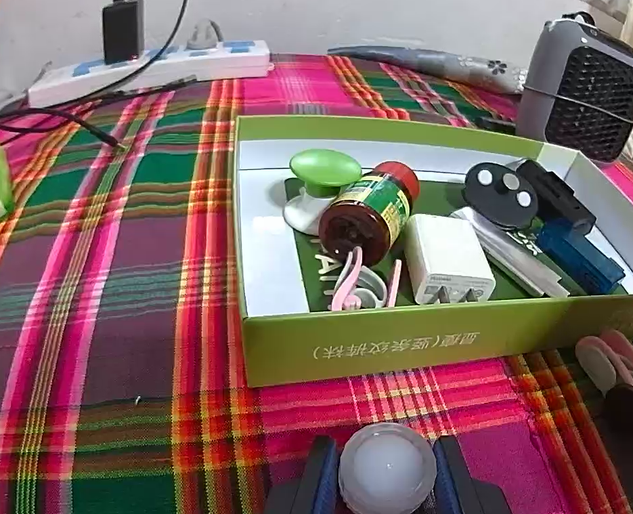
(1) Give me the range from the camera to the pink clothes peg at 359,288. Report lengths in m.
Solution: Maybe 0.161 m.
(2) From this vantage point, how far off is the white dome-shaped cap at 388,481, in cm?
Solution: Around 9.8 cm.
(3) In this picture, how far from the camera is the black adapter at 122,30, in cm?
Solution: 34.2 cm or so.
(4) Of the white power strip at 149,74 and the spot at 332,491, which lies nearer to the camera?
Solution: Looks like the spot at 332,491.
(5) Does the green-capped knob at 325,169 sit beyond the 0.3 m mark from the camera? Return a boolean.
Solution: false
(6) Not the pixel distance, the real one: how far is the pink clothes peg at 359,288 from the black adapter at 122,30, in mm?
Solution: About 373 mm apart.
